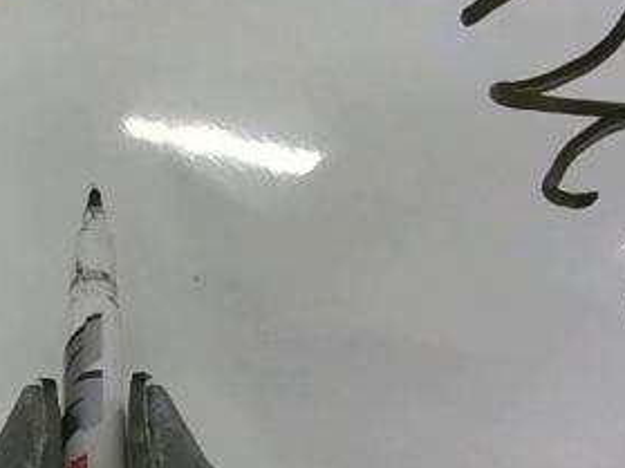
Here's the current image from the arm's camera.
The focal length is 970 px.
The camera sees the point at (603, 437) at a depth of 22 cm.
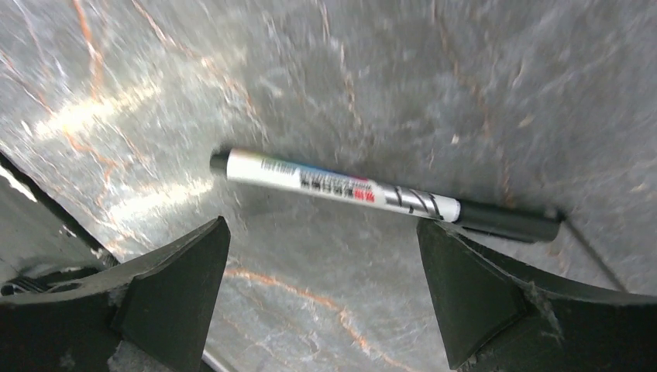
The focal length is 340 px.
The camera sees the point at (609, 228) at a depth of 14 cm.
